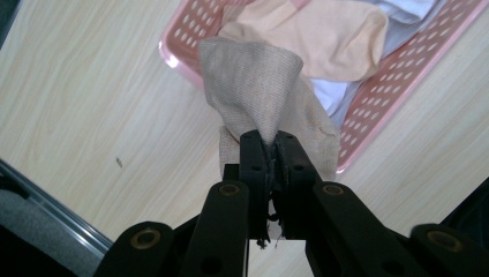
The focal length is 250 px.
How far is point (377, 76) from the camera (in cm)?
28.1
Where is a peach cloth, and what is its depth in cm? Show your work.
Pixel: (331, 30)
Edges: (223, 23), (382, 46)
Size in the image = √((382 − 223)² + (46 − 23)²) = 161 px
True size ≈ 17.4 cm
Depth = focal length × true size ÷ size in the image = 250 × 17.4 ÷ 161 = 27.0 cm
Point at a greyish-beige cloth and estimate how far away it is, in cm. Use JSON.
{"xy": [258, 94], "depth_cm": 11.3}
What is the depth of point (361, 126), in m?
0.246
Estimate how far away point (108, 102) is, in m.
0.333
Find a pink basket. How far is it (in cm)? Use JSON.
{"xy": [382, 94], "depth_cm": 24.9}
